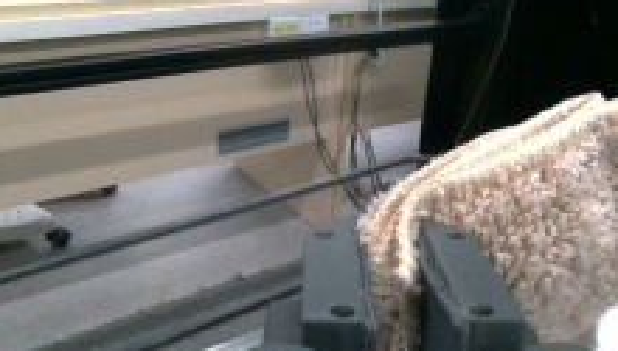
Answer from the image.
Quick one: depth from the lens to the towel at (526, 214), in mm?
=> 129 mm
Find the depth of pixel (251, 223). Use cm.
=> 192.1 cm
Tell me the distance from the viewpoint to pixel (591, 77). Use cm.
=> 143.9 cm
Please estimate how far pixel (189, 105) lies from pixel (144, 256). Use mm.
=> 507 mm
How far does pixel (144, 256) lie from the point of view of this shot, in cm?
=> 171.6 cm
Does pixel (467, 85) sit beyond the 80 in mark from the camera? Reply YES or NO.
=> NO
